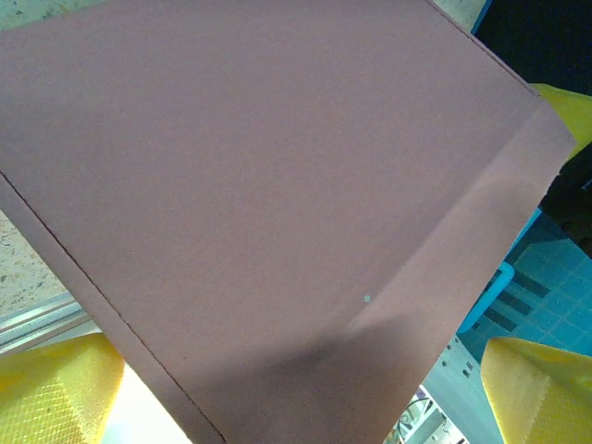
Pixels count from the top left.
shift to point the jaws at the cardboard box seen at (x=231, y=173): Left 2.1 cm, up 3.6 cm.
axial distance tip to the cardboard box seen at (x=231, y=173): 3.6 cm.
